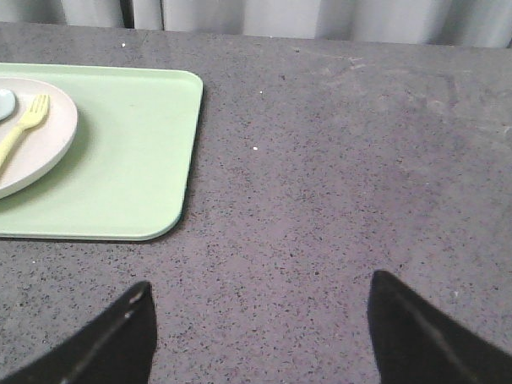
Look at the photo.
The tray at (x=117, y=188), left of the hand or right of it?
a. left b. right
a
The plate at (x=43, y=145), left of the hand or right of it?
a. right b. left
b
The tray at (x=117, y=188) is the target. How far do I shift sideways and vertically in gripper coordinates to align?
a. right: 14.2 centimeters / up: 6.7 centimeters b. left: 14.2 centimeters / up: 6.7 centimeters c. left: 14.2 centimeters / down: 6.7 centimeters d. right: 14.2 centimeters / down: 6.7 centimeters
c
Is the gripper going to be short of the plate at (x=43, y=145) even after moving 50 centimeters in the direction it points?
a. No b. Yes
a
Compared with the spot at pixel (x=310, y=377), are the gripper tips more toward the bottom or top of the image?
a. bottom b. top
b
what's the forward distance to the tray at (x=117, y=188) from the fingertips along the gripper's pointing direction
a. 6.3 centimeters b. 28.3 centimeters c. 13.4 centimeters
b
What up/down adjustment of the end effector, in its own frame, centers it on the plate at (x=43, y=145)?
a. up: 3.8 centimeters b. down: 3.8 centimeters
b
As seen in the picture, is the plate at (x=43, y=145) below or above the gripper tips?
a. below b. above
b
